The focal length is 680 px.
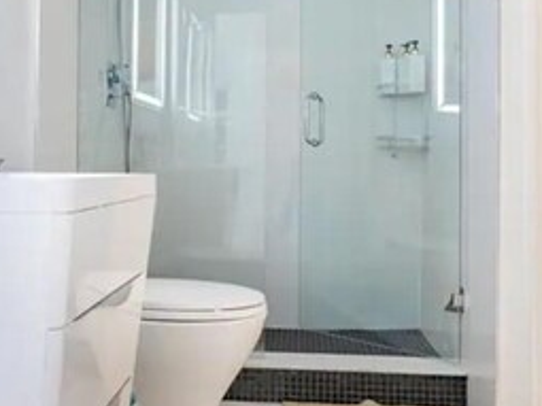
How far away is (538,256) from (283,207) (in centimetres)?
133

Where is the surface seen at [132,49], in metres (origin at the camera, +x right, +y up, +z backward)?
(-0.61, 0.67, -2.90)

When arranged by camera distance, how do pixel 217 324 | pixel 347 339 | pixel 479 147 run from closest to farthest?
pixel 217 324 → pixel 479 147 → pixel 347 339

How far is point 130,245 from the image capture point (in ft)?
4.30

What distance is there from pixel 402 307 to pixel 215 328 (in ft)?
4.10

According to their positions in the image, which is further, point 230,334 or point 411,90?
point 411,90

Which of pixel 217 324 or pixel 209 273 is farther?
pixel 209 273

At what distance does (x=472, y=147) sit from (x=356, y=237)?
0.84 metres

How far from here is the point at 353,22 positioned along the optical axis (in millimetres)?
2994

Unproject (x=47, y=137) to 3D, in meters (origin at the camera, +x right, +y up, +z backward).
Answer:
(-0.74, 0.22, -2.22)

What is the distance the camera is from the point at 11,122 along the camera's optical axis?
2041mm

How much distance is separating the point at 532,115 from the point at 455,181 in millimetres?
577

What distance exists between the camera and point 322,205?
10.1ft

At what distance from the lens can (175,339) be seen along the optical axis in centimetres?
192

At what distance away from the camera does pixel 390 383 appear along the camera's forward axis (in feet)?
8.12

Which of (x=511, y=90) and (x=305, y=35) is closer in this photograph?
(x=511, y=90)

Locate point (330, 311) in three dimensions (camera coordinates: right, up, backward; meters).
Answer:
(0.25, -0.45, -3.02)

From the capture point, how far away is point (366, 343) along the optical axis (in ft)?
9.20

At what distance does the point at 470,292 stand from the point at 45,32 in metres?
1.67

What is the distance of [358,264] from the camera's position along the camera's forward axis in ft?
10.0

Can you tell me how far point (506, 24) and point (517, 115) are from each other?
0.28m

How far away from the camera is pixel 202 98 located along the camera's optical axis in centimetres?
312

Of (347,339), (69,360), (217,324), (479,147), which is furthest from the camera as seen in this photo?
(347,339)
